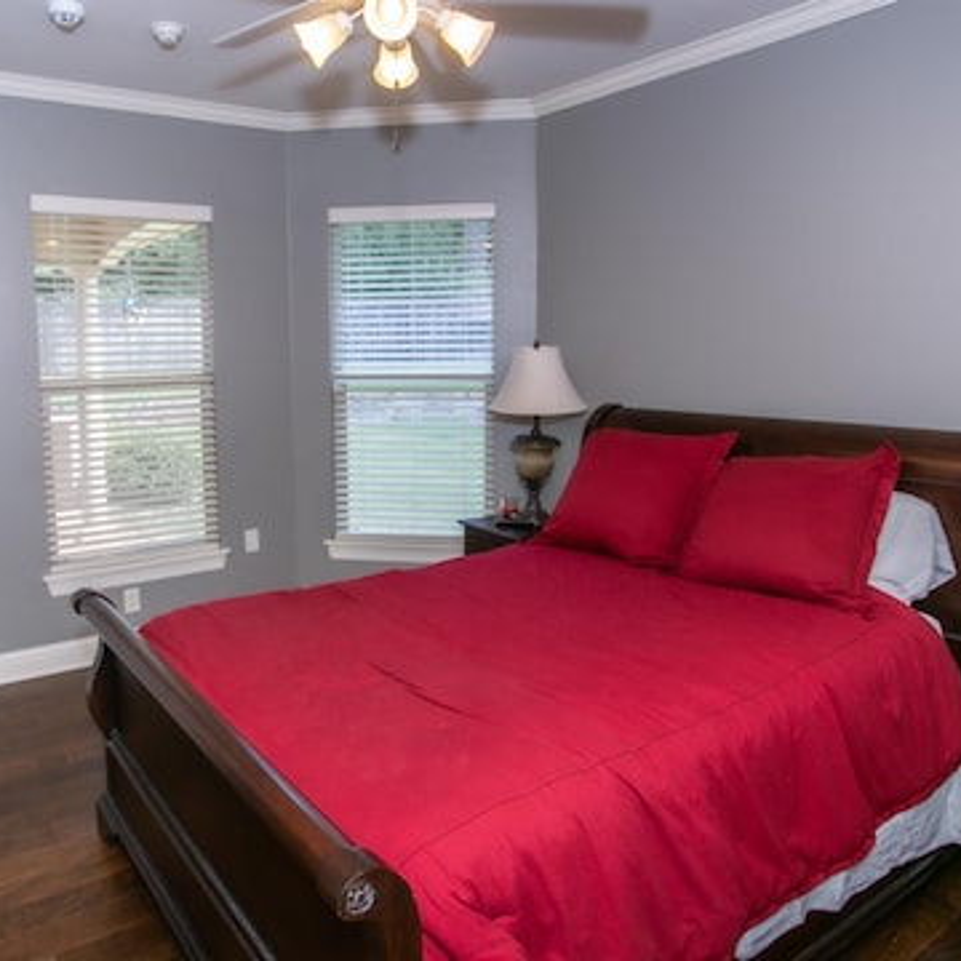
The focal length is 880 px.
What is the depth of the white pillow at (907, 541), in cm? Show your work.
Opposite edges: (930, 503), (902, 602)
Physical size ≈ 31.3 cm
Size in pixels = √((930 - 902)² + (602 - 503)²) = 103 px
Depth = focal length × physical size / size in pixels = 880 × 31.3 / 103 = 267.4 cm
